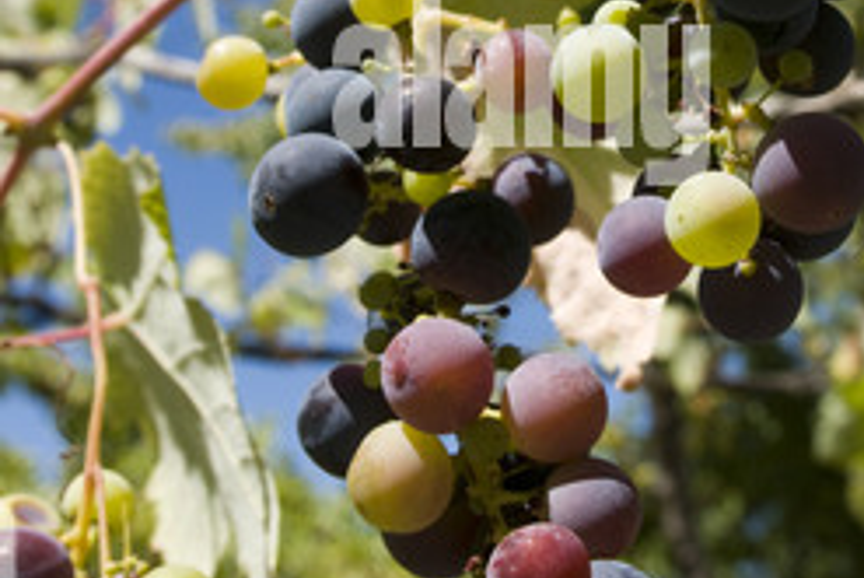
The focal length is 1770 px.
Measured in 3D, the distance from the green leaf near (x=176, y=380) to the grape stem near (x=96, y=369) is 1.8 centimeters.
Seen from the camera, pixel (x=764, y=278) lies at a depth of 19.3 centimeters.
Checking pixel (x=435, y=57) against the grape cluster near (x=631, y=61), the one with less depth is the grape cluster near (x=631, y=61).
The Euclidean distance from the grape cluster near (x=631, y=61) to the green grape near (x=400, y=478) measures 5.2 centimeters.
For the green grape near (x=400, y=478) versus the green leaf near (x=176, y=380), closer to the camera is the green grape.
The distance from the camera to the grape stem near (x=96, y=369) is 24.2 centimeters.
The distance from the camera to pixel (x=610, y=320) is 23.2 centimeters.
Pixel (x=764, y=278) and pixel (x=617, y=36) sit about 3.1 centimeters from each other.
